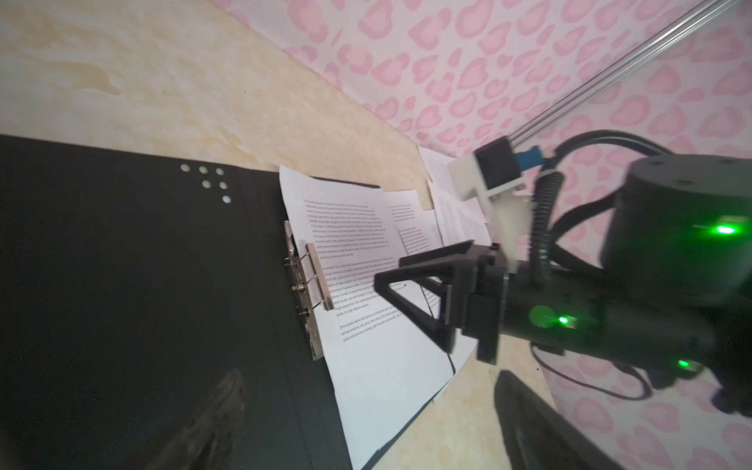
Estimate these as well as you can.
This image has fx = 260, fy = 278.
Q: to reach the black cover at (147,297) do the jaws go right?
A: No.
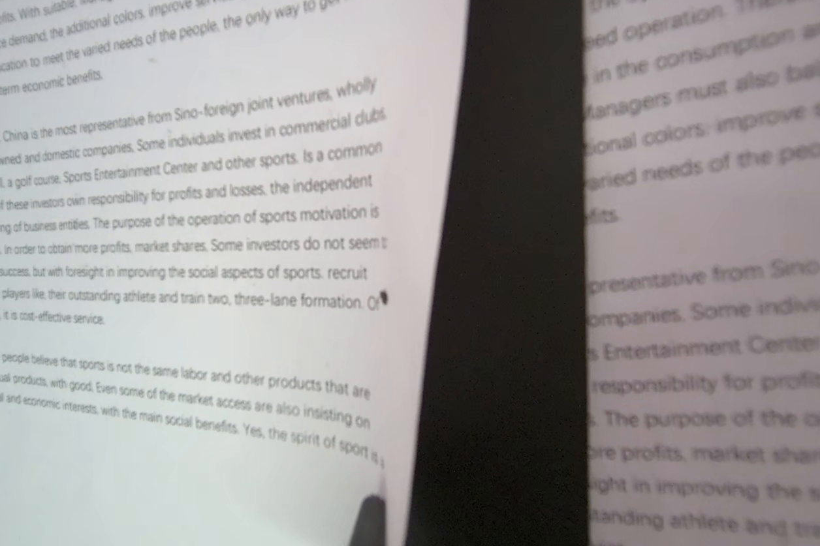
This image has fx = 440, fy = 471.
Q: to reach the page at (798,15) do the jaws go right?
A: Yes.
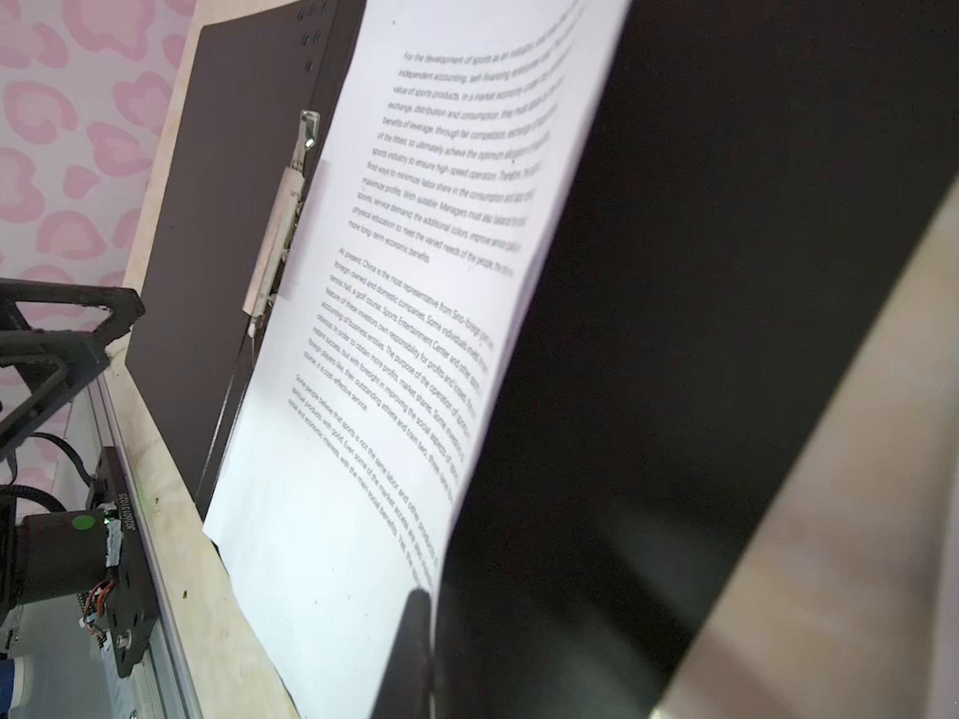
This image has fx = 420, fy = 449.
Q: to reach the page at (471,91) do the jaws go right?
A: Yes.
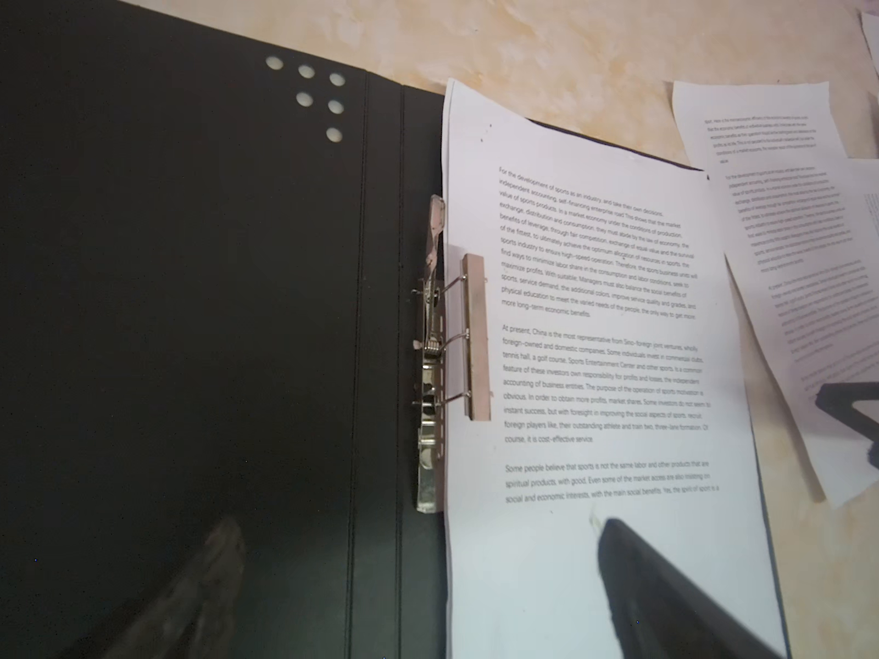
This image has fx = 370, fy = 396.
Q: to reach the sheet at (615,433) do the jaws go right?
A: Yes.
